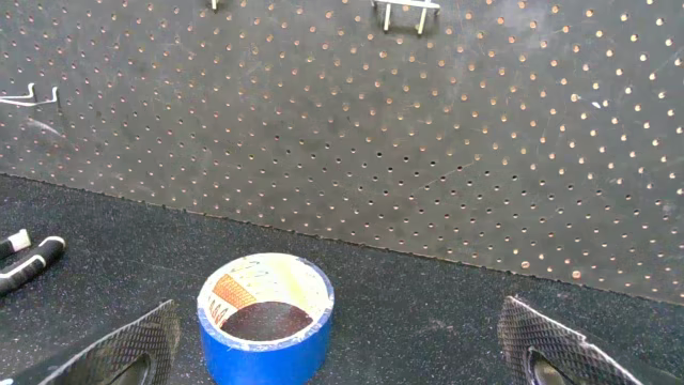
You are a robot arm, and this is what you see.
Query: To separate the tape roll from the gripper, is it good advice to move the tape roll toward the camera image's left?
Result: yes
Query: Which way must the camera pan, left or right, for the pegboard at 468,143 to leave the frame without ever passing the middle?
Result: left
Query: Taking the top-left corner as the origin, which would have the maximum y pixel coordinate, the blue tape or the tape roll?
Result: the blue tape
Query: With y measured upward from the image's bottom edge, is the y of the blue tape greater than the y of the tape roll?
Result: no
